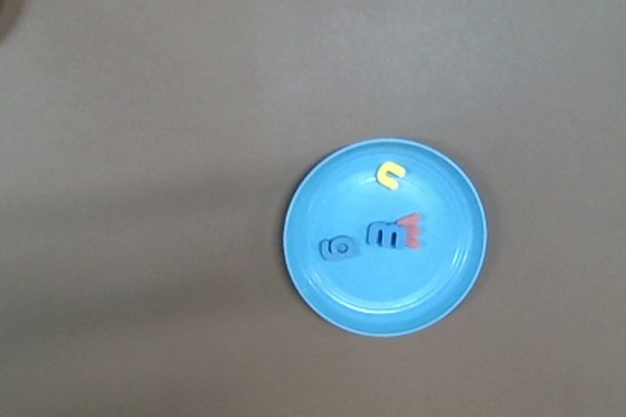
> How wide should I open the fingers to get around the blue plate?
About 0.199 m across.
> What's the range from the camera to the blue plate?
Estimated at 0.584 m.
